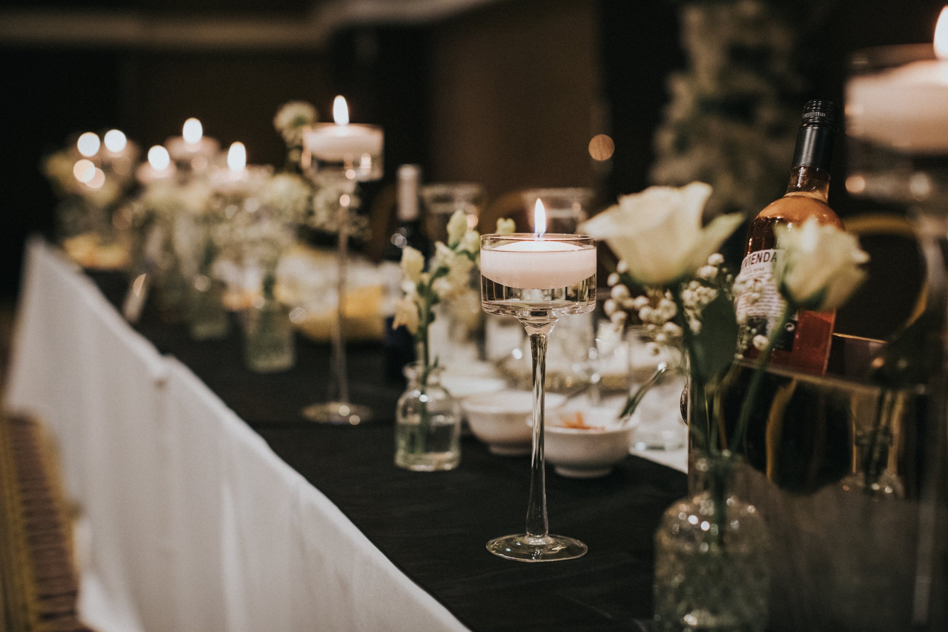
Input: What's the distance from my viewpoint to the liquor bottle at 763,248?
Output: about 1.13 metres
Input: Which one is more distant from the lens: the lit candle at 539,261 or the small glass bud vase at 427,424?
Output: the small glass bud vase
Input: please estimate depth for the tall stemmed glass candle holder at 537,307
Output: about 1.04 metres
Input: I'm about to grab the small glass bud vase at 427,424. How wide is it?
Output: about 0.06 metres
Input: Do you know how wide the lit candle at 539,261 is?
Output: about 0.09 metres
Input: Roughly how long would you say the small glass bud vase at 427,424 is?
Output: about 0.11 metres
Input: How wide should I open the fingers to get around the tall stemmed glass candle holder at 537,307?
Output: about 0.08 metres
